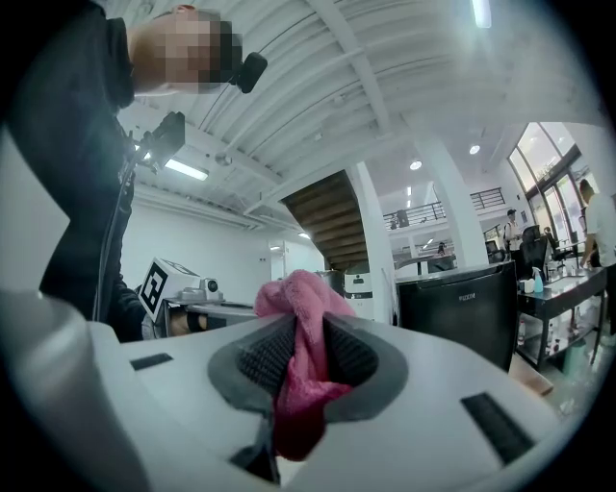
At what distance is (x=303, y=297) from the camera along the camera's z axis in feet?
0.326

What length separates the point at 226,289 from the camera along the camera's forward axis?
2.796m

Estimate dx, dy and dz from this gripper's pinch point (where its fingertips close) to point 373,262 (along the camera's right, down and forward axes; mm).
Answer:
(734, 154, 1404)

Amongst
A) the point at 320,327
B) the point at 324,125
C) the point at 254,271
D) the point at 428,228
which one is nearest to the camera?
the point at 320,327

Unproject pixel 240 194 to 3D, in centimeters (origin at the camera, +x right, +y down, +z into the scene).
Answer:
(-128.5, -94.3, 255.5)

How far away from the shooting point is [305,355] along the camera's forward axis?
0.087m

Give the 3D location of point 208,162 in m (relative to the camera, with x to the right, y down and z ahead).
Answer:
(-1.429, -1.171, 1.700)

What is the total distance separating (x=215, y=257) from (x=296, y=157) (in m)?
2.462

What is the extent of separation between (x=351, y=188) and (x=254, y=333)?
8.360ft

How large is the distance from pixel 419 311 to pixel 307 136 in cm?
199.1

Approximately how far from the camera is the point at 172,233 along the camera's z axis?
2.088 meters

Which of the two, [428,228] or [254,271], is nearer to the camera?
[254,271]

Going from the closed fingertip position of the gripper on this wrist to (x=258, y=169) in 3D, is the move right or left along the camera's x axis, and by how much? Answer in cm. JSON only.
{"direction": "left", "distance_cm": 69.7}

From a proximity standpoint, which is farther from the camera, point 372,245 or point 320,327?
point 372,245

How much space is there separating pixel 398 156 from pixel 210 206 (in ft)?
20.367

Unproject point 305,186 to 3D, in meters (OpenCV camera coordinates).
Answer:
(-0.032, -0.898, 2.198)

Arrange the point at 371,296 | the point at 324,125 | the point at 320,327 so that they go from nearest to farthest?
the point at 320,327
the point at 324,125
the point at 371,296

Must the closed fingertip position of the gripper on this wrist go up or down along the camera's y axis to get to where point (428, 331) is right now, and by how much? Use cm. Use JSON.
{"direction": "down", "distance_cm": 22.0}

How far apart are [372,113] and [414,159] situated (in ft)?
16.632

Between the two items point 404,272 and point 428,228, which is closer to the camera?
point 404,272

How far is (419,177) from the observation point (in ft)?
17.585

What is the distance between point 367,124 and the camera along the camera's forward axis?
139.5 cm

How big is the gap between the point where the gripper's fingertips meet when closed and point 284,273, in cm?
384.2

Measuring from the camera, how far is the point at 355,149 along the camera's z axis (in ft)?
4.977

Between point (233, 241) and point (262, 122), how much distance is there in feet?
8.294

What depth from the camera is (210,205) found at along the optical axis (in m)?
2.614

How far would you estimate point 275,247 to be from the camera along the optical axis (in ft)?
13.313
